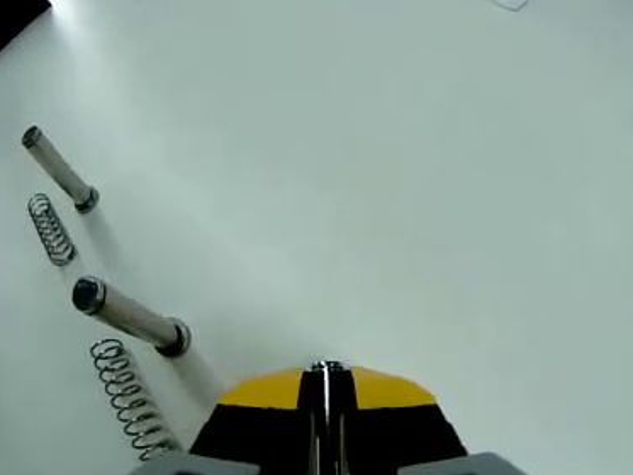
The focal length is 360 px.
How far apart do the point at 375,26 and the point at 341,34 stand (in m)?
0.03

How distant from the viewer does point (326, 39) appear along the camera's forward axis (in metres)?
0.22

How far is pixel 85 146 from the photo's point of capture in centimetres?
19.8

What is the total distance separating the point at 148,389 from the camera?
0.418 ft

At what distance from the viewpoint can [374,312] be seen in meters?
0.14

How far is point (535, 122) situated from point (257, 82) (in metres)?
0.17

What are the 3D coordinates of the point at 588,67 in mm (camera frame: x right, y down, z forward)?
(215, -129, 198)

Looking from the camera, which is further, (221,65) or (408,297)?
(221,65)

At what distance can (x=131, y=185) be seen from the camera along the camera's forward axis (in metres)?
0.18

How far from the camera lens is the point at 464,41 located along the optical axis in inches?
8.40

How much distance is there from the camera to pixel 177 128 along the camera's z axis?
19.4 cm

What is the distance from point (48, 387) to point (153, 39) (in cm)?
27.4

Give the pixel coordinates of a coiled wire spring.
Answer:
(128, 399)

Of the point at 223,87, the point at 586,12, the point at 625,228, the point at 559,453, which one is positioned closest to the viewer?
the point at 559,453

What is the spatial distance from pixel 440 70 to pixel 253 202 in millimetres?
143

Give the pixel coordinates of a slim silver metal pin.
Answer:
[323, 450]

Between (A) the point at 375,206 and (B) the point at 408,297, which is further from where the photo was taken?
(A) the point at 375,206

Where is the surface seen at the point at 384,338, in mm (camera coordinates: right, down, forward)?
(25, 39, 130)

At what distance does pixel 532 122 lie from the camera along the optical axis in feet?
0.57
